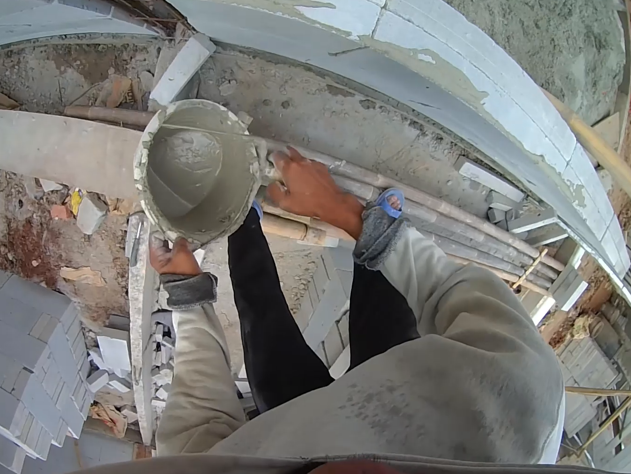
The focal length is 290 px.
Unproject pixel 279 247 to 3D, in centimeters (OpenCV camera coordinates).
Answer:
(-18.8, 5.4, 148.8)

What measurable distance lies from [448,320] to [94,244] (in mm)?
1665

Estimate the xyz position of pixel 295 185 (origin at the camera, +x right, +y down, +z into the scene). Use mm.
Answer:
(-27, -73, 404)

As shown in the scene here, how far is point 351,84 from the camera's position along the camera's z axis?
0.879m

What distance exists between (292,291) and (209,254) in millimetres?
537

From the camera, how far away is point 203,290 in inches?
16.00

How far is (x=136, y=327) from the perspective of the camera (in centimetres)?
128.5

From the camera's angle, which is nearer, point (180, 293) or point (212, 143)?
point (180, 293)

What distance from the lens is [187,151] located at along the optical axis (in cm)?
54.4

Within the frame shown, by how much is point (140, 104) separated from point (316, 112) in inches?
30.07

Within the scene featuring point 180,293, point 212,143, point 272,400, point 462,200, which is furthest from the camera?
point 462,200

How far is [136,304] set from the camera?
119.5cm

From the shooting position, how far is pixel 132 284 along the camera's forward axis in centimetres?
114.9

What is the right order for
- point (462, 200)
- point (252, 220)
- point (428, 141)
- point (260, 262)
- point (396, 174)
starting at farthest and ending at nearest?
point (462, 200)
point (396, 174)
point (428, 141)
point (252, 220)
point (260, 262)

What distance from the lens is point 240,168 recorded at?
548 mm

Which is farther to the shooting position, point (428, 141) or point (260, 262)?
point (428, 141)

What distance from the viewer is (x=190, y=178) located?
22.56 inches

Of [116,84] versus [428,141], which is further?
[428,141]

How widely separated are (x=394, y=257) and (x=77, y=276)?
5.917ft

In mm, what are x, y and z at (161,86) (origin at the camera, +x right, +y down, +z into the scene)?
(-472, -494, 731)

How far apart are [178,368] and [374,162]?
1209 millimetres

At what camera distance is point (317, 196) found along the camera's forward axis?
40.2 cm

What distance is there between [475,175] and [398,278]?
1.253 m
